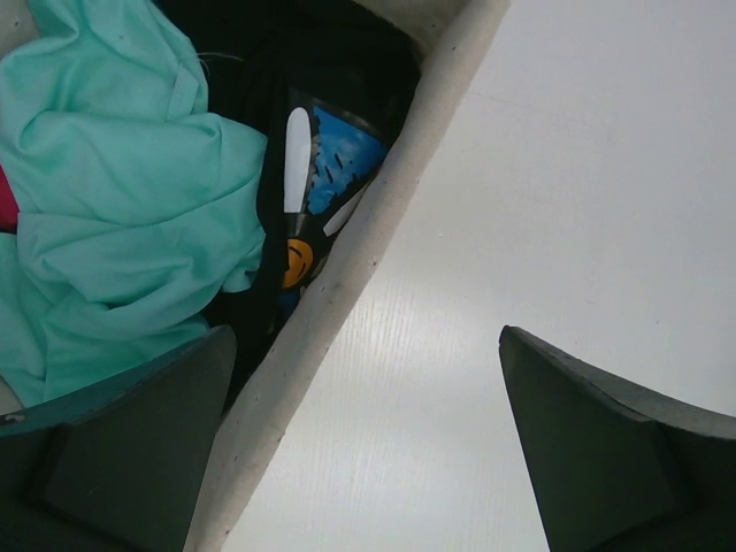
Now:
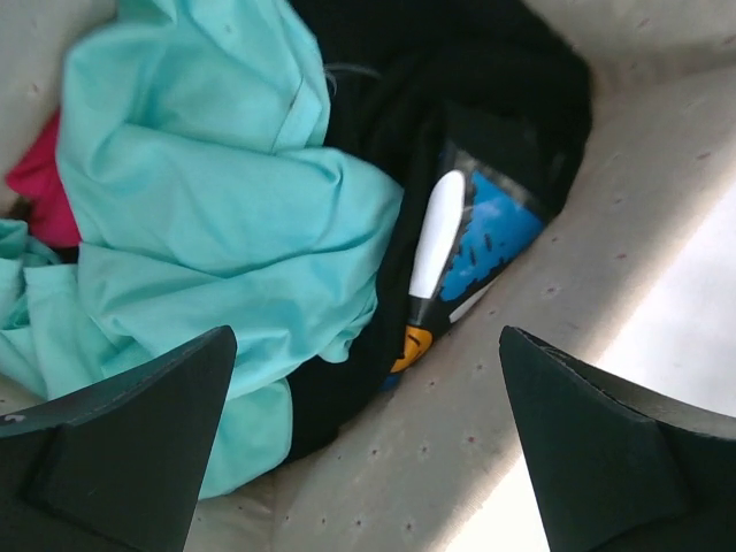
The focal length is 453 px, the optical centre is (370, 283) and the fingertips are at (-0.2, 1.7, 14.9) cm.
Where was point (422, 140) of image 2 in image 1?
[276, 95]
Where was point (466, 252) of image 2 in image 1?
[322, 171]
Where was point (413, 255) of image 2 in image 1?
[282, 182]
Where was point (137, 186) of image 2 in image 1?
[58, 157]
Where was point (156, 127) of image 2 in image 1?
[71, 111]
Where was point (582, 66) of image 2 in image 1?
[403, 36]
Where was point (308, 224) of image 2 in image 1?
[202, 177]
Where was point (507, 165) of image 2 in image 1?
[342, 99]
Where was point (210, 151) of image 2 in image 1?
[114, 123]
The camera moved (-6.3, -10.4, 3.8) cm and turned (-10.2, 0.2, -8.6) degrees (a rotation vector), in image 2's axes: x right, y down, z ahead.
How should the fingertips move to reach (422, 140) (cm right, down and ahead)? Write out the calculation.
Match in image 1: (276, 95)
Lens distortion: small
Without the rotation = (276, 95) rotated by (10.2, -0.2, 8.6) degrees = (303, -22)
Parallax in y = -22 - 140 = -162 px
Pixels from centre = -22 - 283 = -305 px
Depth = (focal length * move down - pixels from centre * move ahead) / parallax = (453 * (-10.4) - (-305) * 3.8) / (-162) = (-4711.2 - (-1159)) / (-162) = -3552.2 / (-162) = 21.9 cm
Right of the camera = (x - centre x) * depth / focal length = (422 - 370) * 21.9 / 453 = 2.5 cm
Down from the camera = (y - centre y) * depth / focal length = (140 - 283) * 21.9 / 453 = -6.9 cm
From the fingertips = (right, down, depth) - fingertips = (2.5, -6.9, 21.9) - (-0.2, 1.7, 14.9) = (2.7, -8.6, 7.0) cm
Between the fingers? no
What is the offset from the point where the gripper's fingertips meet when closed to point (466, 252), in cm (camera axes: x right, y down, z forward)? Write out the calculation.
Match in image 1: (322, 171)
Lens distortion: small
Without the rotation = (322, 171) rotated by (10.2, -0.2, 8.6) degrees = (342, 74)
Parallax in y = 74 - 252 = -178 px
Pixels from centre = 74 - 283 = -209 px
Depth = (focal length * move down - pixels from centre * move ahead) / parallax = (453 * (-10.4) - (-209) * 3.8) / (-178) = (-4711.2 - (-794.2)) / (-178) = -3917 / (-178) = 22.0 cm
Right of the camera = (x - centre x) * depth / focal length = (466 - 370) * 22.0 / 453 = 4.7 cm
Down from the camera = (y - centre y) * depth / focal length = (252 - 283) * 22.0 / 453 = -1.5 cm
From the fingertips = (right, down, depth) - fingertips = (4.7, -1.5, 22.0) - (-0.2, 1.7, 14.9) = (4.9, -3.2, 7.1) cm
Between the fingers? no
